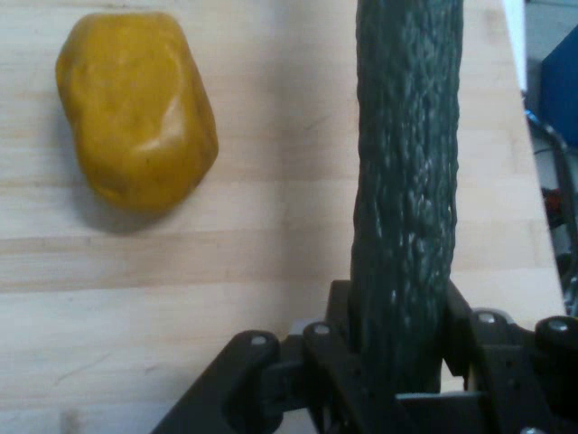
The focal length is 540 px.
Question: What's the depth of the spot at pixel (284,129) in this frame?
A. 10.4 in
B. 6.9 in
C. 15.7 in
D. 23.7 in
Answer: A

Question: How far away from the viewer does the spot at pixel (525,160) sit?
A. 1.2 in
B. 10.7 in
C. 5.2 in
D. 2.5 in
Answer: B

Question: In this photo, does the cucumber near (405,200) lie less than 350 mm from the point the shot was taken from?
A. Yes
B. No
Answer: A

